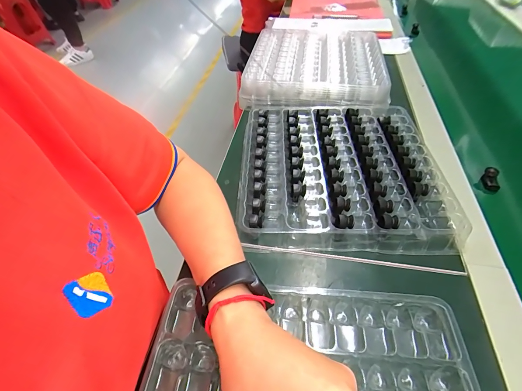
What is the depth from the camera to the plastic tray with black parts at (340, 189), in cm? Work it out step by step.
Edge pixels: (237, 226), (470, 226)
Actual size across the line of sight ≈ 31.9 cm
Apparent size = 470 − 237 = 233 px
Focal length ≈ 280 px
Distance = focal length × actual size ÷ apparent size = 280 × 31.9 ÷ 233 = 38.3 cm
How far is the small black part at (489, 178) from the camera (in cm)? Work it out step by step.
Edge pixels: (489, 166), (490, 193)
Actual size across the line of sight ≈ 3.6 cm
Apparent size = √((490 − 489)² + (193 − 166)²) = 27 px
Distance = focal length × actual size ÷ apparent size = 280 × 3.6 ÷ 27 = 37.3 cm
